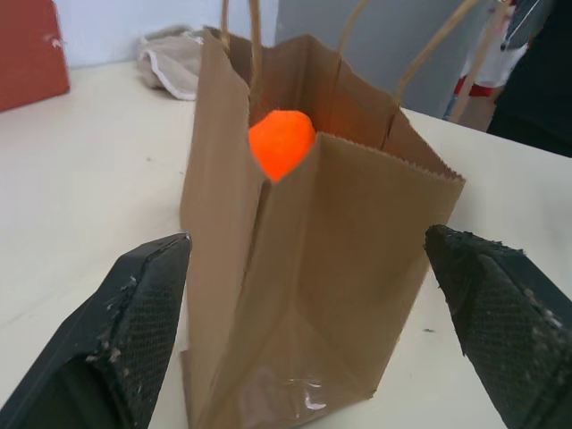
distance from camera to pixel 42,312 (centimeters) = 21.8
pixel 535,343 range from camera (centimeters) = 6.2
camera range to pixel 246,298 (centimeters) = 12.6
